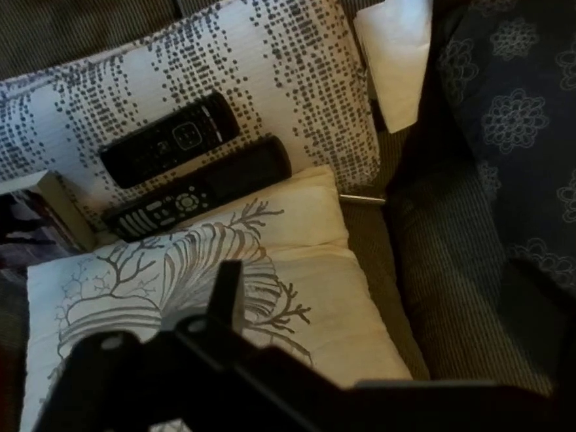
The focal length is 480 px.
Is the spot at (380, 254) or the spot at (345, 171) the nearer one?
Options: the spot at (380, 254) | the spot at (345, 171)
the spot at (345, 171)
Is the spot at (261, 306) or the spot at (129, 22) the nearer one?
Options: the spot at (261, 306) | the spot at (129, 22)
the spot at (261, 306)
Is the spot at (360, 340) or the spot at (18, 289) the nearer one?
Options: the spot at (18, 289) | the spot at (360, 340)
the spot at (360, 340)
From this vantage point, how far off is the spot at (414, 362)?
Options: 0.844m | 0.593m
0.593m
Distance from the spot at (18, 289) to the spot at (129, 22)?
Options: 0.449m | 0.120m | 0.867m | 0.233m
0.449m
